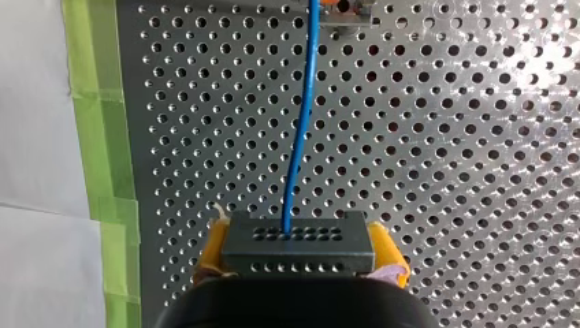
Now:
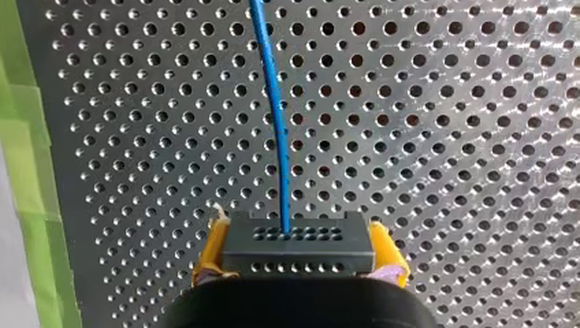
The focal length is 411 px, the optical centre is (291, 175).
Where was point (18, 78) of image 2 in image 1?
[122, 193]
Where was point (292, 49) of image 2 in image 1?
[337, 184]
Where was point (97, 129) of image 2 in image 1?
[179, 233]
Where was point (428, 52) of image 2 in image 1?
[443, 192]
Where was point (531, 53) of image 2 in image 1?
[524, 198]
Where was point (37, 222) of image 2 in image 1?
[120, 302]
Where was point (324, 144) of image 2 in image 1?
hidden
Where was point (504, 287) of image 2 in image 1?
out of view
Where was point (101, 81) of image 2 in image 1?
[188, 199]
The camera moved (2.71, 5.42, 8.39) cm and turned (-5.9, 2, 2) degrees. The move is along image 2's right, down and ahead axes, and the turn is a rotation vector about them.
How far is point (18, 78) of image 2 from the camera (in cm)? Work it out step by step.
Match in image 1: (122, 193)
Lens distortion: small
Corrected for the turn = (122, 193) rotated by (5.9, -2, -2) degrees = (105, 157)
Shift in x = 105 - 18 = 87 px
Pixels from centre = 105 - 291 = -186 px
Depth = (focal length × move right - pixels from centre × move ahead) / shift = (411 × 2.71 - (-186) × 8.39) / 87 = (1113.81 - (-1560.54)) / 87 = 2674.35 / 87 = 30.7 cm
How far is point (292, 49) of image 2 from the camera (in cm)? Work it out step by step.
Match in image 1: (337, 184)
Lens distortion: small
Corrected for the turn = (337, 184) rotated by (5.9, -2, -2) degrees = (322, 140)
Shift in y = 140 - 49 = 91 px
Pixels from centre = 140 - 175 = -35 px
Depth = (focal length × move down - pixels from centre × move ahead) / shift = (411 × 5.42 - (-35) × 8.39) / 91 = (2227.62 - (-293.65)) / 91 = 2521.27 / 91 = 27.7 cm
